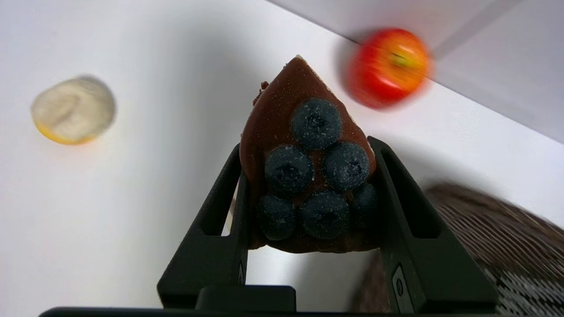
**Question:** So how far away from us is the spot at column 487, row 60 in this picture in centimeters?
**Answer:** Around 29.8 centimeters.

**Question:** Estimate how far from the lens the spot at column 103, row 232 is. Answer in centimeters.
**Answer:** Around 28.6 centimeters.

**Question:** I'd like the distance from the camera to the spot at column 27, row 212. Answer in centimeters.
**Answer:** Around 27.9 centimeters.

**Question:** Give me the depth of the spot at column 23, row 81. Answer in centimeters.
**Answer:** Around 29.5 centimeters.

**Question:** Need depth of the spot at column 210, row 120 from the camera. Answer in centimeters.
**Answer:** Around 31.5 centimeters.

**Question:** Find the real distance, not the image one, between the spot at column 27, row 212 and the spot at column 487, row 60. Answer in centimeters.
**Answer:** Around 49.1 centimeters.

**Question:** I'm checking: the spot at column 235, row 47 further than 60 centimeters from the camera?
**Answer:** No.

